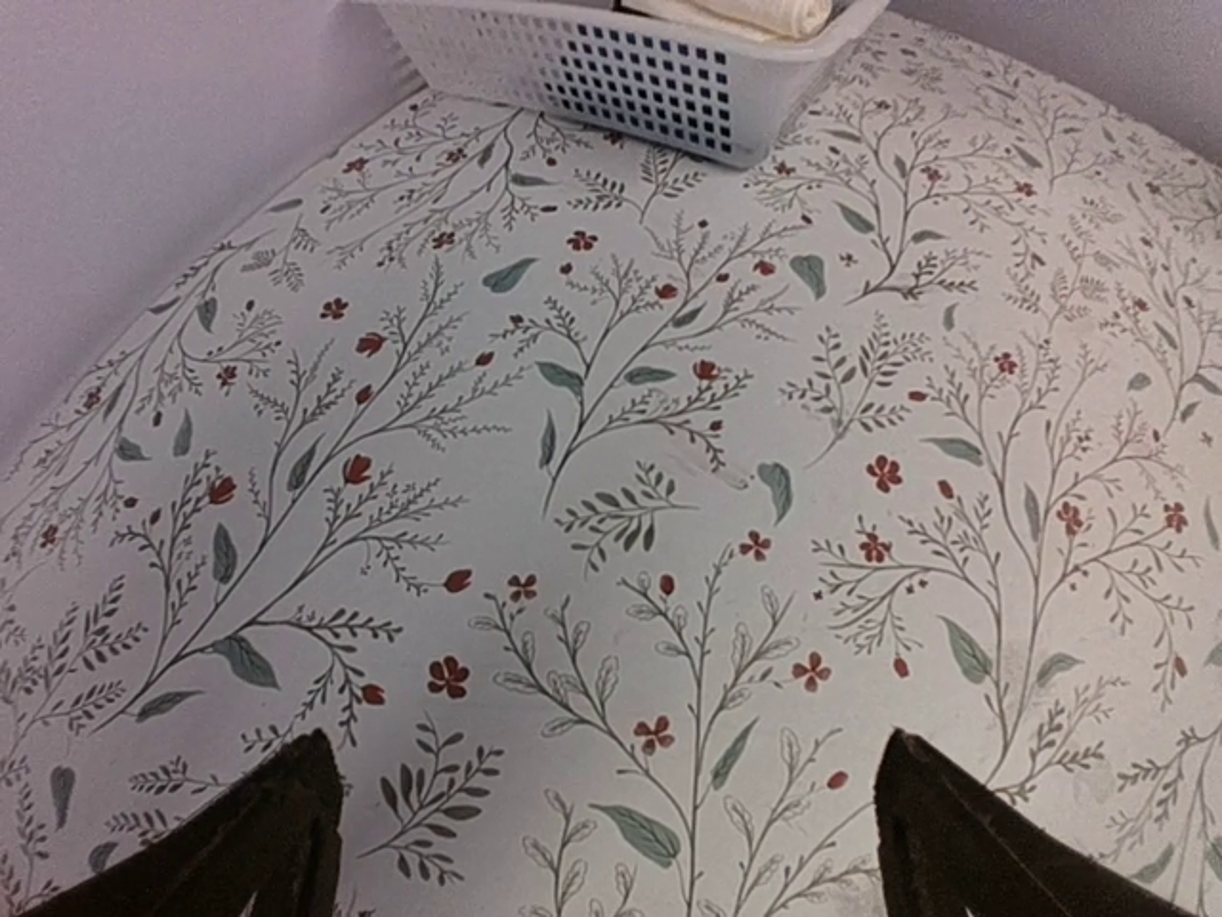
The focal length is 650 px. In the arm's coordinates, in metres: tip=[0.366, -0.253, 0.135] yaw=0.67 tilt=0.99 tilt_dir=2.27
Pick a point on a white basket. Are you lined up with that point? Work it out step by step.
White basket: at (707, 94)
Spot straight below the gripper: (629, 794)
Error right in the picture: about 0.053 m
Error up in the picture: about 0.328 m
Picture right, in the arm's axes = (cos(yaw), sin(yaw)) = (cos(0.67), sin(0.67)) = (0.784, 0.621)
Picture up, in the arm's axes = (-sin(yaw), cos(yaw)) = (-0.621, 0.784)
Move = error right * picture right + error up * picture up = 0.053 * (0.784, 0.621) + 0.328 * (-0.621, 0.784) = (-0.162, 0.290) m
Goal = tip + move = (0.366, -0.253) + (-0.162, 0.290) = (0.204, 0.037) m
Length of the move = sqrt((-0.162)^2 + 0.290^2) = 0.332 m
Lined up (within 0.02 m)? 0.332 >= 0.02, so no
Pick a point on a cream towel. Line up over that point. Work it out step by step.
Cream towel: at (774, 23)
Spot straight below the gripper: (629, 794)
Error right in the picture: about 0.102 m
Error up in the picture: about 0.388 m
Picture right, in the arm's axes = (cos(yaw), sin(yaw)) = (cos(0.67), sin(0.67)) = (0.784, 0.621)
Picture up, in the arm's axes = (-sin(yaw), cos(yaw)) = (-0.621, 0.784)
Move = error right * picture right + error up * picture up = 0.102 * (0.784, 0.621) + 0.388 * (-0.621, 0.784) = (-0.161, 0.368) m
Goal = tip + move = (0.366, -0.253) + (-0.161, 0.368) = (0.205, 0.115) m
Length of the move = sqrt((-0.161)^2 + 0.368^2) = 0.402 m
Lined up before moving (within 0.02 m)? 0.402 >= 0.02, so no
